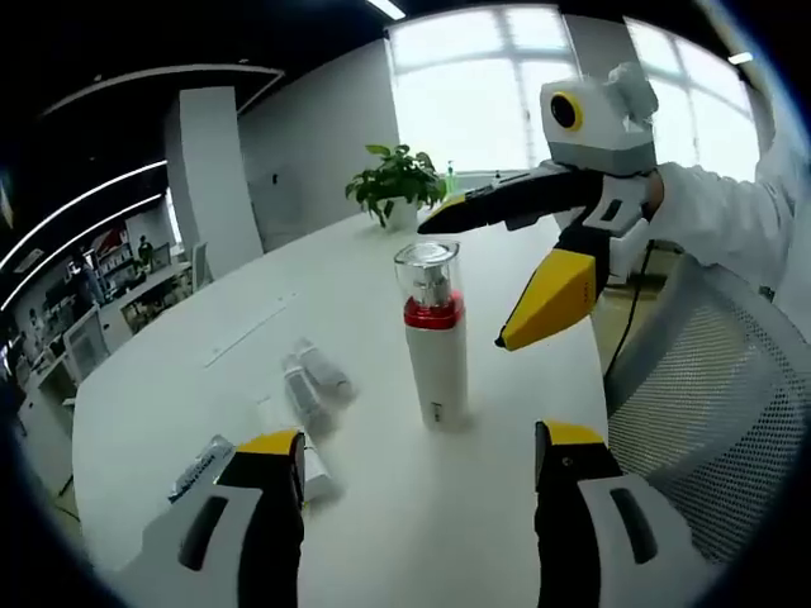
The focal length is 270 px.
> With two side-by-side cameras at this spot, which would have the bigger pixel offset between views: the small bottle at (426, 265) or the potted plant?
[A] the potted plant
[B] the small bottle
[B]
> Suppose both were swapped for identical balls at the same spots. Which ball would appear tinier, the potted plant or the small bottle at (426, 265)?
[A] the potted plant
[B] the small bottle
[A]
